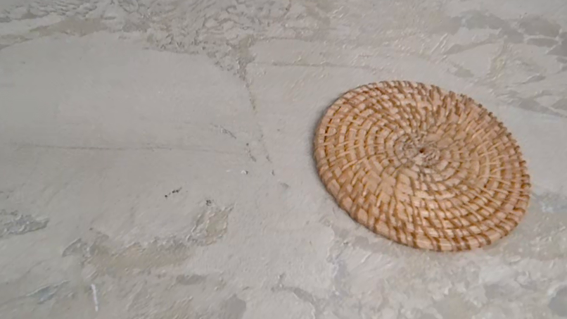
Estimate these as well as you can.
[INFO] the wooden coaster near (x=421, y=167) width across: 10.8 cm
